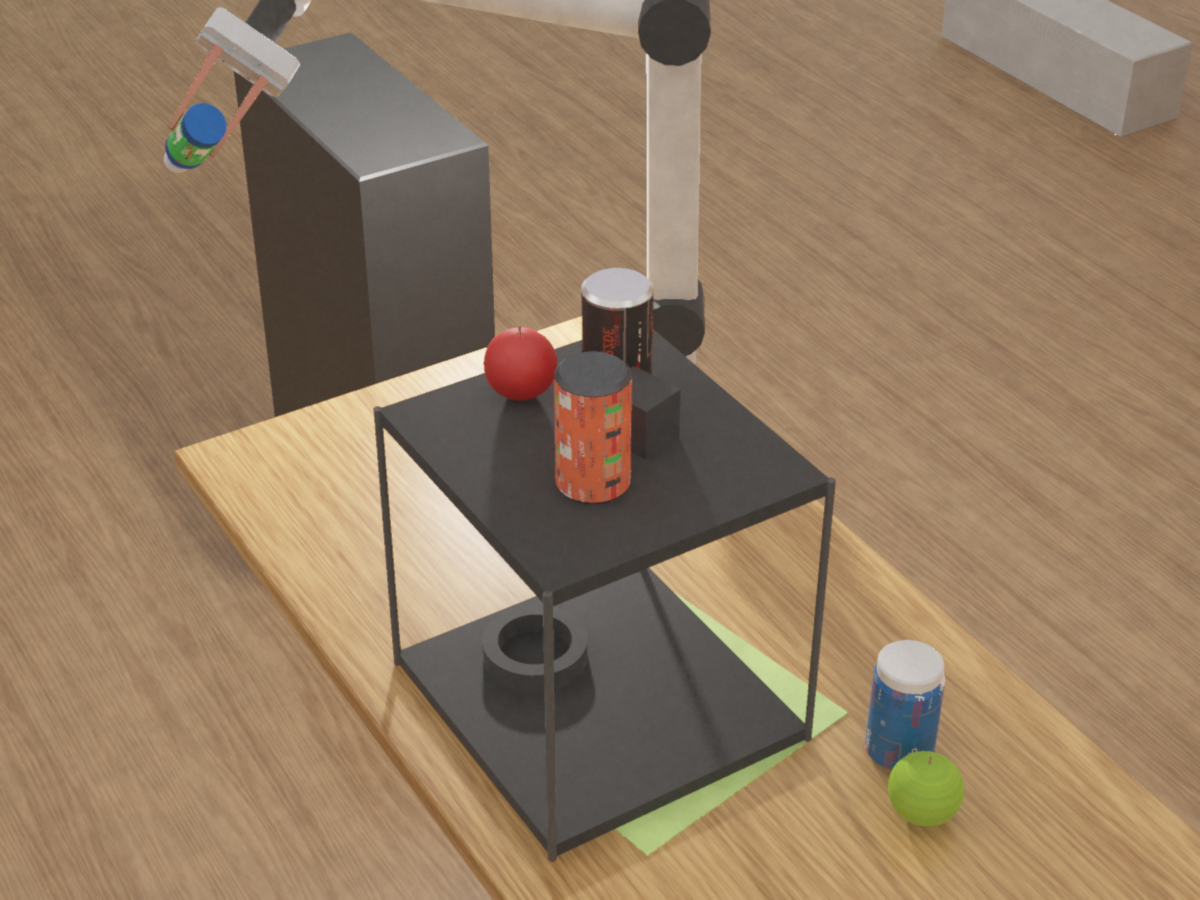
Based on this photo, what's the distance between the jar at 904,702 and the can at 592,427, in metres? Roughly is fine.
0.4 meters
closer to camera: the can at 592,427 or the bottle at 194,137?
the can
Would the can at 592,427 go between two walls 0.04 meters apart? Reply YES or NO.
NO
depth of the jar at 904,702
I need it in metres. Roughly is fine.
1.8 meters
